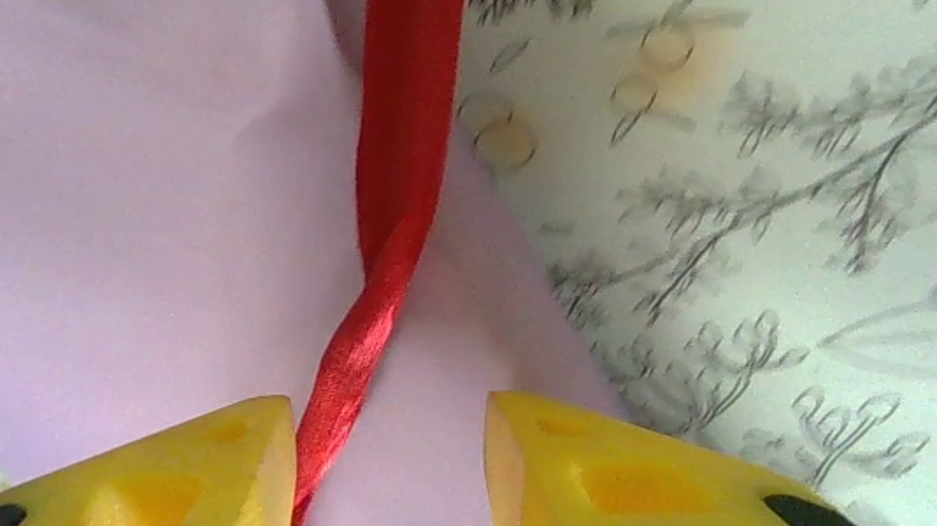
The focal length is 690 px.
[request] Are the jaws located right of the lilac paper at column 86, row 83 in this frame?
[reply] yep
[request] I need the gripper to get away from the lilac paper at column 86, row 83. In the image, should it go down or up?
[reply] down
